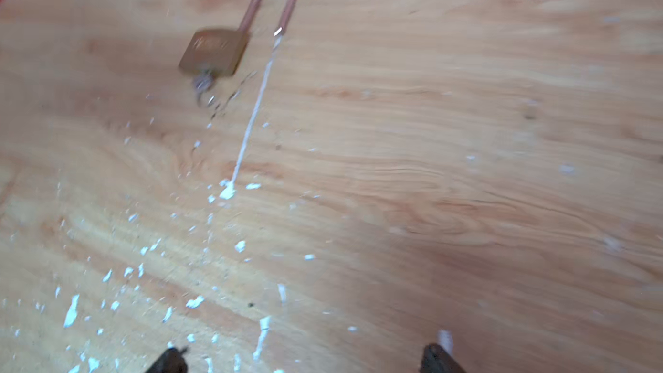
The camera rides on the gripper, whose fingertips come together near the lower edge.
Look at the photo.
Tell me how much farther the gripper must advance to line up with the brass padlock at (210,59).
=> 25.2 cm
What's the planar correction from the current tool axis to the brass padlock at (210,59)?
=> left by 8.2 cm; up by 4.5 cm
